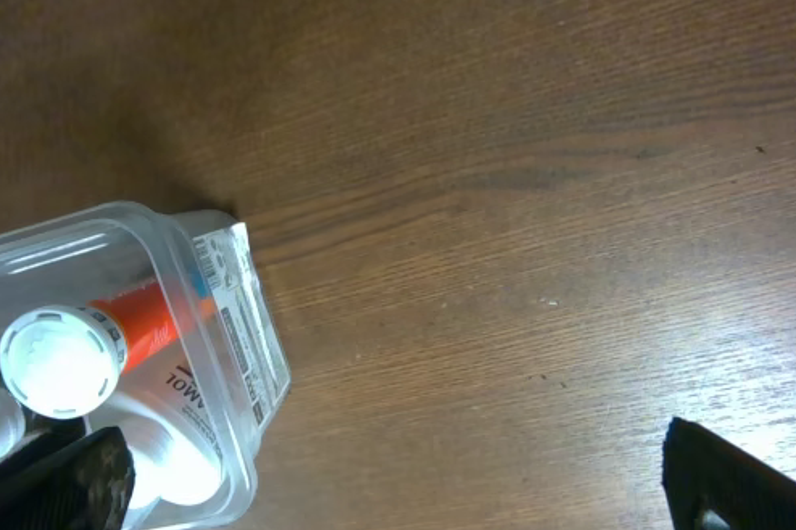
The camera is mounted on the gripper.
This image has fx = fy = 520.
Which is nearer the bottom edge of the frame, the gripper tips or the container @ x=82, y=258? the gripper tips
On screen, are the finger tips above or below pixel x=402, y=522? above
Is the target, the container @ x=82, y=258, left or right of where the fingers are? left
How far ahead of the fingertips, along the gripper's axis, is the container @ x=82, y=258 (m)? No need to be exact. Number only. 0.20
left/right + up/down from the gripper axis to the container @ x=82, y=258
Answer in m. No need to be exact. 0.17 left, 0.05 down
